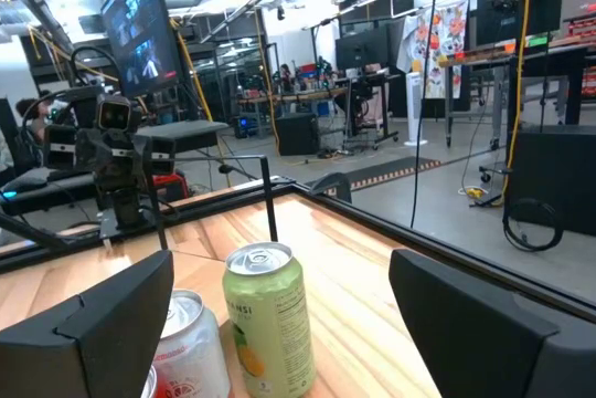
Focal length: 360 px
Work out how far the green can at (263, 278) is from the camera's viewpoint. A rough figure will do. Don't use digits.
Ten inches.

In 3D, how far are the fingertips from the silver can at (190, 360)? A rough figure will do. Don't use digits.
Six inches.

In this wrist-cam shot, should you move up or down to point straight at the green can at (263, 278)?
Down.

